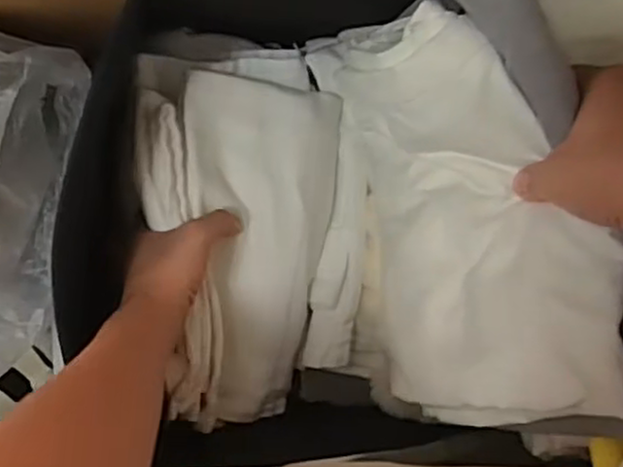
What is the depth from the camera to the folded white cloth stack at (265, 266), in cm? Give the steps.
Opposite edges: (207, 69), (207, 432)
Real span across the line of sight ≈ 25.3 cm
Span in the image = 432 - 69 = 363 px
Focal length ≈ 710 px
Distance from the camera = focal length × real span / span in the image = 710 × 25.3 / 363 = 49.5 cm
